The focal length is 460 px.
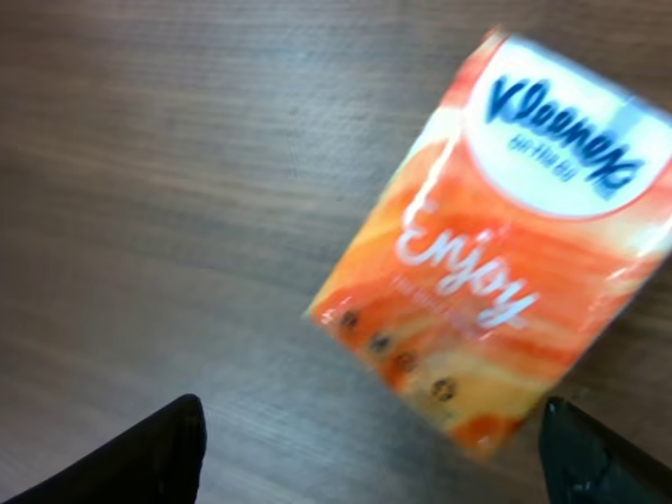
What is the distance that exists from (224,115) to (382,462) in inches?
4.59

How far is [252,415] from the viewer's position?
15.1cm

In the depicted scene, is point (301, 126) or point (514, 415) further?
point (301, 126)

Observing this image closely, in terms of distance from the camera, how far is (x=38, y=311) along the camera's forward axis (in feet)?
0.647

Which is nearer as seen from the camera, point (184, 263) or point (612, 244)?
point (612, 244)

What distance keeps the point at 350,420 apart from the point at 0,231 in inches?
6.81

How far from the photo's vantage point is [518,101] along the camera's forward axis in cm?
8.2

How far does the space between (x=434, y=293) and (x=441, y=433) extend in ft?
0.171

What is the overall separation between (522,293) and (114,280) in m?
0.149

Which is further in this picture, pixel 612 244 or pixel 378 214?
pixel 378 214

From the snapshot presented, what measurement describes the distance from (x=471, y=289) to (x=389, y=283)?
17mm

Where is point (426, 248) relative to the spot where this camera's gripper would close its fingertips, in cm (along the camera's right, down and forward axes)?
(1.1, -3.5, -0.2)

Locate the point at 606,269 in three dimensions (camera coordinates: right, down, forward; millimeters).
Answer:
(50, 3, 79)

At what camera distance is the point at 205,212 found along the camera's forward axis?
154mm

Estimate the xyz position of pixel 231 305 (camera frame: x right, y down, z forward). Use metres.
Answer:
(-0.034, 0.018, 0.152)

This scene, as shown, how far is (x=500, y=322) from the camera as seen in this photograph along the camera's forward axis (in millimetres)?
88

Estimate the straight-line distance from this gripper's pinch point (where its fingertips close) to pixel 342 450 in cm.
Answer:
5.0

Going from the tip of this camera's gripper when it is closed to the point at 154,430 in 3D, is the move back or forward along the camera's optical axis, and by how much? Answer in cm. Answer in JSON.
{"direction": "back", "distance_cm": 1.7}

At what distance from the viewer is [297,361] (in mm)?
142

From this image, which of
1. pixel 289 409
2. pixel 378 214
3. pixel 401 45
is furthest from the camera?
pixel 289 409

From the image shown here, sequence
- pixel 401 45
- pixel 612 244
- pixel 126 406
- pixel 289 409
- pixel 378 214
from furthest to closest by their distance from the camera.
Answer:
pixel 126 406 → pixel 289 409 → pixel 401 45 → pixel 378 214 → pixel 612 244

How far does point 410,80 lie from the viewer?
11.9 cm

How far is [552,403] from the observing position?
86 mm

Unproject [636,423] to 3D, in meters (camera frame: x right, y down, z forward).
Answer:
(0.071, 0.040, 0.101)

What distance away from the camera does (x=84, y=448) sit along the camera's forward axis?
19.1 centimetres

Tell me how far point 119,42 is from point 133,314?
9.7 cm

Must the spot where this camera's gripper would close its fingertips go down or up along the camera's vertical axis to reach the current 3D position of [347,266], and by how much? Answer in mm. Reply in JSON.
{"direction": "up", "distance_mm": 31}
